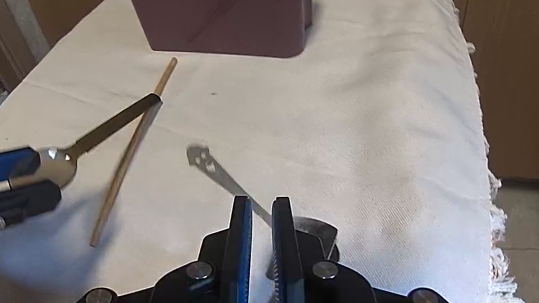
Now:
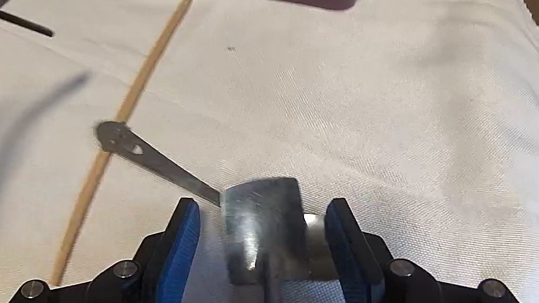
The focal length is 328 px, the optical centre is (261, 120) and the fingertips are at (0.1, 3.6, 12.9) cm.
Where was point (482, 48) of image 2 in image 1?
[399, 69]
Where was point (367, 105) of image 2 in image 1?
[304, 120]
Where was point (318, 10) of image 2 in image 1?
[274, 59]
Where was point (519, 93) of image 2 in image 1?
[426, 98]
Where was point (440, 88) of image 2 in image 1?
[360, 103]
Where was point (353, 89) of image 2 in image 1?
[295, 111]
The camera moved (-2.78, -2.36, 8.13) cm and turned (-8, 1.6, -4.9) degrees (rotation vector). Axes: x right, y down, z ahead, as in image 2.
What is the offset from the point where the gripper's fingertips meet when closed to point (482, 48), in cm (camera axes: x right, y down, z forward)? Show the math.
Match in image 1: (399, 69)
Lens distortion: too large to triangulate
Depth by eye ≈ 17.4 cm
Right of the camera ≈ 14.4 cm
Down from the camera ≈ -4.7 cm
From the fingertips = (right, down, depth) - fingertips = (14.4, -4.7, 17.4) - (0.1, 3.6, 12.9) = (14.3, -8.3, 4.5) cm
Would the fingertips close on that exact spot? no
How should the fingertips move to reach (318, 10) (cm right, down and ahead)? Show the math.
Match in image 1: (274, 59)
Lens distortion: too large to triangulate
Depth by eye ≈ 21.4 cm
Right of the camera ≈ 3.9 cm
Down from the camera ≈ -7.6 cm
From the fingertips = (right, down, depth) - fingertips = (3.9, -7.6, 21.4) - (0.1, 3.6, 12.9) = (3.8, -11.2, 8.5) cm
Would the fingertips close on that exact spot? no
